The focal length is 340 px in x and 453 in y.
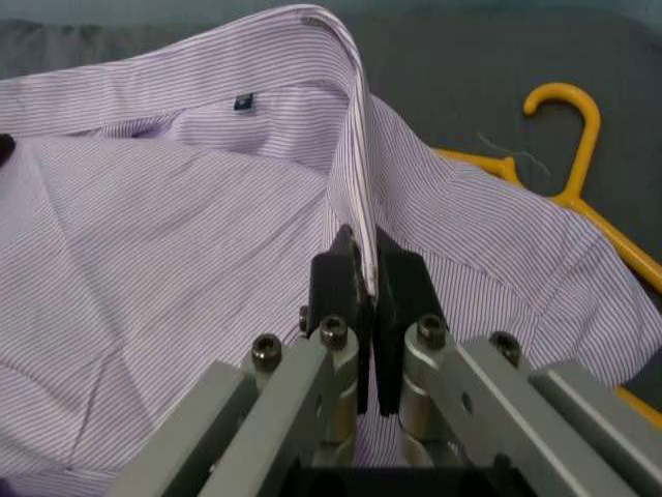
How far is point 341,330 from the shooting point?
92mm

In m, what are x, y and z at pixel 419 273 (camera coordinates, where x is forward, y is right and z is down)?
(0.114, 0.031, 0.006)

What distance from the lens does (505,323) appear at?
0.591 feet

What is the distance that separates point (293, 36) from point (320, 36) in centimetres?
1.7

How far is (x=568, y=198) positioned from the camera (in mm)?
254

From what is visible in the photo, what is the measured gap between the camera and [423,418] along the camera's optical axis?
96 mm

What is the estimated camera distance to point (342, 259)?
12.1 cm

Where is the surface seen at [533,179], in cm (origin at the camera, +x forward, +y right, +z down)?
(27.5, 16.9, -4.4)

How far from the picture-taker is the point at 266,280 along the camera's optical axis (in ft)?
0.662

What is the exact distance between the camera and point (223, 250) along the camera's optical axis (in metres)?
0.211

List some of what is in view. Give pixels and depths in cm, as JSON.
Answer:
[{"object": "shirt", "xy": [186, 238], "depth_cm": 21.5}]

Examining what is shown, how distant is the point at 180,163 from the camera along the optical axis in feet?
0.761

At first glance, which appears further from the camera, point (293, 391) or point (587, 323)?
point (587, 323)

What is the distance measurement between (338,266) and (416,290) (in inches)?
1.07

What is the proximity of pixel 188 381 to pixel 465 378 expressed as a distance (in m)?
0.157

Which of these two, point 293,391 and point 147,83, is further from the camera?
point 147,83

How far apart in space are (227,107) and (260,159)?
0.122 feet

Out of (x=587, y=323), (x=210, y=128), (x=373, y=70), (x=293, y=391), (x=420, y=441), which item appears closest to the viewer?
(x=293, y=391)
